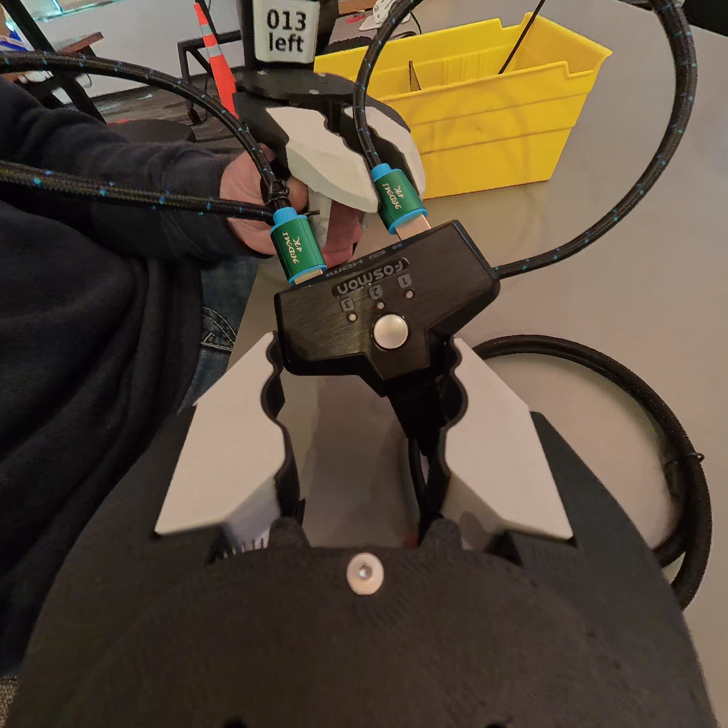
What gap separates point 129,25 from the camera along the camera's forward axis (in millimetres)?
3394

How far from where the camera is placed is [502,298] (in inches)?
10.02

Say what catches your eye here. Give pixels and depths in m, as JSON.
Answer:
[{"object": "yellow bin", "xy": [492, 114], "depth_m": 0.282}, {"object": "black switch", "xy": [388, 299], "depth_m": 0.131}, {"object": "table", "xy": [590, 275], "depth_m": 0.255}]

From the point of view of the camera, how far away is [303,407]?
0.223m

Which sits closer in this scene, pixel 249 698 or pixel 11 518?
pixel 249 698

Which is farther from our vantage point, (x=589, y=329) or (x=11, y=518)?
(x=589, y=329)

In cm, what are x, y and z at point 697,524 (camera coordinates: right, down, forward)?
(15.7, 7.5, 14.4)

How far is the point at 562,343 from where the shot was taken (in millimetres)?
204

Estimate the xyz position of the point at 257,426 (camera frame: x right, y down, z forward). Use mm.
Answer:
(-29, 17, 82)

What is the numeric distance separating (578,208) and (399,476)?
32.0 centimetres

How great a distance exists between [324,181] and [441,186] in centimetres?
25.0

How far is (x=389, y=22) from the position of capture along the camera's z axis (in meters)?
0.139

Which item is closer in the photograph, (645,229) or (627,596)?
(627,596)

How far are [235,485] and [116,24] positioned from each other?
571.9cm

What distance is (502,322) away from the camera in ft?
0.791

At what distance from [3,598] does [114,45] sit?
565.9 centimetres

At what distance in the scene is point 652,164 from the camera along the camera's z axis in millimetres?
136

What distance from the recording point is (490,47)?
0.387 meters
